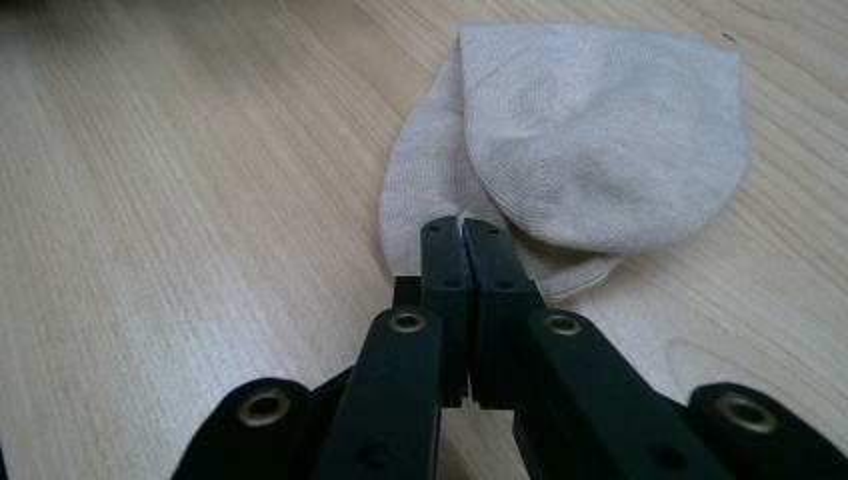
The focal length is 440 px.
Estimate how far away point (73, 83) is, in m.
0.152
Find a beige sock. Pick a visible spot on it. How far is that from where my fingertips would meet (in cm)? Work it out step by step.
Where the fingertips would meet: pixel (457, 265), depth ≈ 11.2 cm
Beige sock: pixel (573, 141), depth ≈ 9.2 cm
Ahead = object depth - fingertip depth = 9.2 - 11.2 = -2.0 cm
Right of the fingertips ≈ 2.3 cm
Down from the fingertips ≈ -2.8 cm
Distance = √(ahead² + right² + down²) = √((-2.0)² + 2.3² + (-2.8)²) = 4.1 cm
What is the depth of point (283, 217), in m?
0.124
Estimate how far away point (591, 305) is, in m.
0.102
